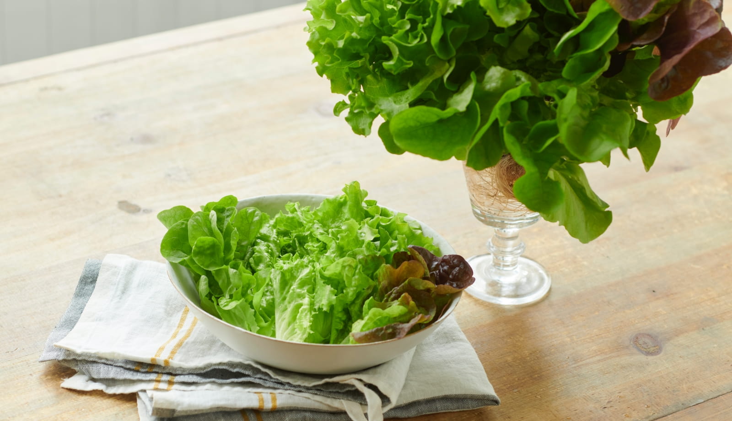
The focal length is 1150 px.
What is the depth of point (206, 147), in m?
1.288
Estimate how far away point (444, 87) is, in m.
0.876
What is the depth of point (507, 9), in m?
0.827
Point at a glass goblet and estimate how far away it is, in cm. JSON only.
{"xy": [504, 241], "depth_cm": 107.2}
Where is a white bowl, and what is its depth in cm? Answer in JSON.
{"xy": [301, 350], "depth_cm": 87.1}
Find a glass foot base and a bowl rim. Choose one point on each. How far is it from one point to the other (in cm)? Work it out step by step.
Glass foot base: pixel (508, 281), depth: about 108.2 cm
Bowl rim: pixel (295, 342), depth: about 86.5 cm
Gap across the image: about 18.9 cm
Depth gap = 108.2 - 86.5 = 21.7 cm
Distance = sqrt(gap across the image^2 + depth gap^2) = sqrt(18.9^2 + 21.7^2) = 28.8 cm
